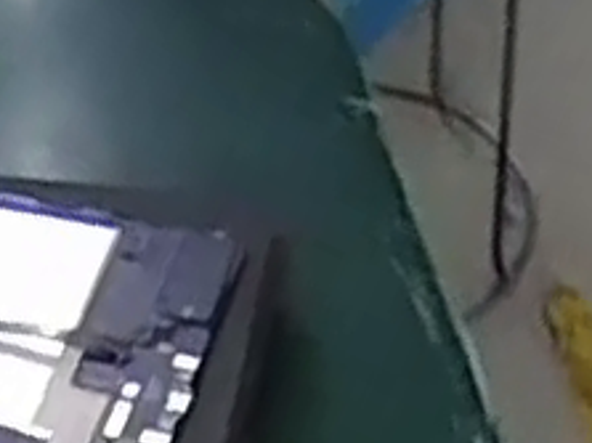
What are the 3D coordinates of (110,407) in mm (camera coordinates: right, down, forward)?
(-58, 59, 513)

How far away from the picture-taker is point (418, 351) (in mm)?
596

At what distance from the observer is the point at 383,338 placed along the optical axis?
0.603 m

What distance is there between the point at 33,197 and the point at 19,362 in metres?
0.079

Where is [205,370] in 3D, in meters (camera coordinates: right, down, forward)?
(-0.029, 0.048, 0.528)

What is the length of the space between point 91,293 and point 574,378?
105.2cm

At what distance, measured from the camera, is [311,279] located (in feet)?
1.966

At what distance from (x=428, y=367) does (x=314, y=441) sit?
0.051 m

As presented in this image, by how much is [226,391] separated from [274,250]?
0.271 ft

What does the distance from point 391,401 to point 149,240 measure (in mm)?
105

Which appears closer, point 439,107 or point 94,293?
point 94,293

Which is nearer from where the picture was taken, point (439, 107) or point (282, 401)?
point (282, 401)

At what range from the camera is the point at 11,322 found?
0.543 metres

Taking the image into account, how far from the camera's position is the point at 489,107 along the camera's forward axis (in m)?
1.590

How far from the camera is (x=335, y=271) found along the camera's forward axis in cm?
60.5

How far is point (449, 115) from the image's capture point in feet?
5.662

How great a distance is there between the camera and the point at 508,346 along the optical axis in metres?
1.507

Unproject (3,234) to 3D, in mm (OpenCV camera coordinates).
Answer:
(-102, 5, 569)

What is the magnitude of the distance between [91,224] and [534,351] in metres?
0.987

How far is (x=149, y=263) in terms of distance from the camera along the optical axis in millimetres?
553
